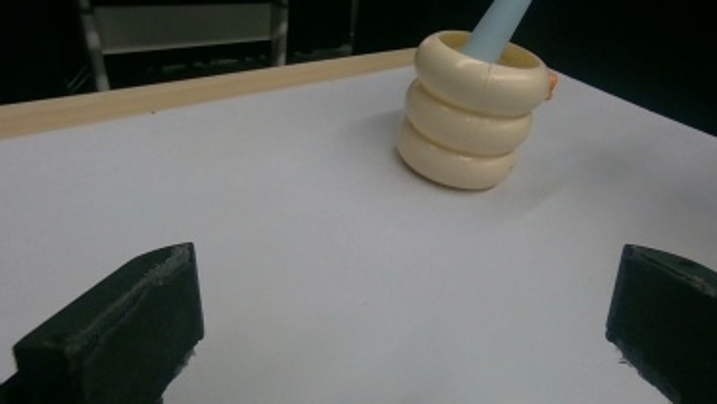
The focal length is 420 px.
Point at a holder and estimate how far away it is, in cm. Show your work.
Position in the image: (473, 110)
Opposite edges: (406, 95), (529, 128)
Apparent size = √((529 − 406)² + (128 − 95)²) = 127 px
True size ≈ 9.7 cm
Depth = focal length × true size / apparent size = 420 × 9.7 / 127 = 32.1 cm
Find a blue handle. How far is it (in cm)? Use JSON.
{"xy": [498, 24], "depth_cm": 29.9}
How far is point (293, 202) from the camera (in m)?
0.291
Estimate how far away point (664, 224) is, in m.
0.366
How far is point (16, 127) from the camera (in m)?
0.333
